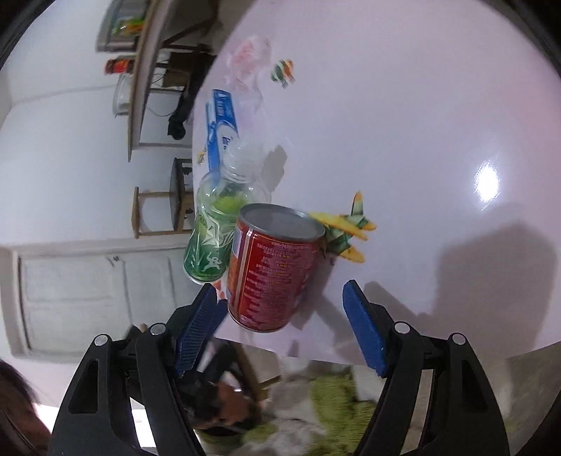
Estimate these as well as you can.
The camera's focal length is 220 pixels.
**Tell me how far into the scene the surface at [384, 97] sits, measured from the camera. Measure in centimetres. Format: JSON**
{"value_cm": 11.1}

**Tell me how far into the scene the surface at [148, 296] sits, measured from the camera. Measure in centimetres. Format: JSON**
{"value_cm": 142.3}

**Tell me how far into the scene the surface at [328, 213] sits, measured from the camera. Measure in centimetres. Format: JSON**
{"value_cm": 16.3}

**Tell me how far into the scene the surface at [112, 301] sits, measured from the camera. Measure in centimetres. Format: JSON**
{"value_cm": 125.1}

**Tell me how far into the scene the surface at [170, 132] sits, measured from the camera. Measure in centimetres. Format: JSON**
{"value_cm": 104.6}

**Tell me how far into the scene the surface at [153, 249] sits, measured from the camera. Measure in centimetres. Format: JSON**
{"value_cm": 151.2}

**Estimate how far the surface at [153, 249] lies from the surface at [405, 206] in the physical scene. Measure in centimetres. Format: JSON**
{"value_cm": 176.5}

